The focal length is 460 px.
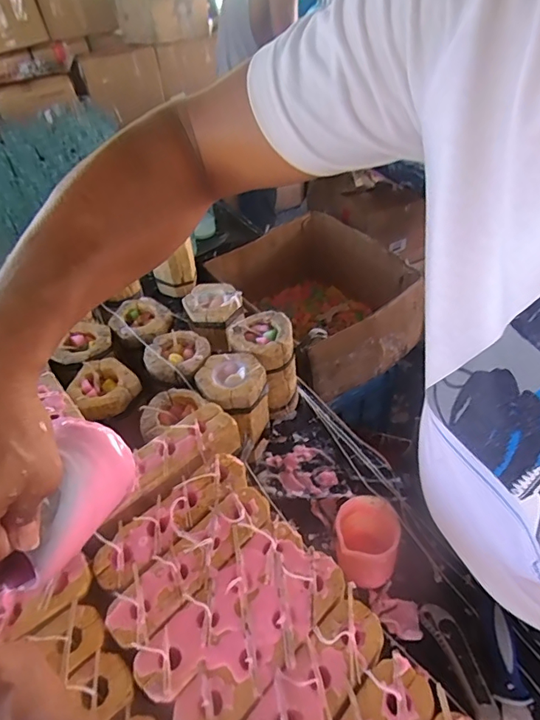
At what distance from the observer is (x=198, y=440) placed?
1.613 ft

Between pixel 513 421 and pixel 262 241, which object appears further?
pixel 262 241

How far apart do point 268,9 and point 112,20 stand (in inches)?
38.45

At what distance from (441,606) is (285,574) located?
282 millimetres

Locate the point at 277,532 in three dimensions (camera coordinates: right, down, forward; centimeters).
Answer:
(0.6, 15.6, 42.1)

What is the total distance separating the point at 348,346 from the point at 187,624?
69.9 centimetres

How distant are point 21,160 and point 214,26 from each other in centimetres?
134.2

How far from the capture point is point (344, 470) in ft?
2.31

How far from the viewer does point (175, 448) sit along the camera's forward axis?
1.603ft

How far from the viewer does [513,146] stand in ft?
0.72

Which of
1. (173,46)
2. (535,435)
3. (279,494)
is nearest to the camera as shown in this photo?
(535,435)

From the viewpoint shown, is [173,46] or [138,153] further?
[173,46]

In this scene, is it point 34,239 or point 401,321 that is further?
point 401,321

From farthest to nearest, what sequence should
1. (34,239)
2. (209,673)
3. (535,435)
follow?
1. (209,673)
2. (34,239)
3. (535,435)

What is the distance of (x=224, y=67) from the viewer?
181.6 cm

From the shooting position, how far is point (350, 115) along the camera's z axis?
28.7 cm

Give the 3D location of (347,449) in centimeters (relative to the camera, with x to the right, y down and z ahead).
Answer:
(12.1, 14.1, 73.1)

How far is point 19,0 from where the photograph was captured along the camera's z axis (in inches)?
73.92

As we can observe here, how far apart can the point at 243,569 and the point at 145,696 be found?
0.364ft

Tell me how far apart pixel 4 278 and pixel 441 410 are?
0.30 m

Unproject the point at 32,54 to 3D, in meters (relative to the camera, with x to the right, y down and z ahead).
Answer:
(-0.993, -1.280, 1.945)

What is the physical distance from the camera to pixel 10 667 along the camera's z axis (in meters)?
0.28

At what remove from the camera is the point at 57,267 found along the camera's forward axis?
1.008ft
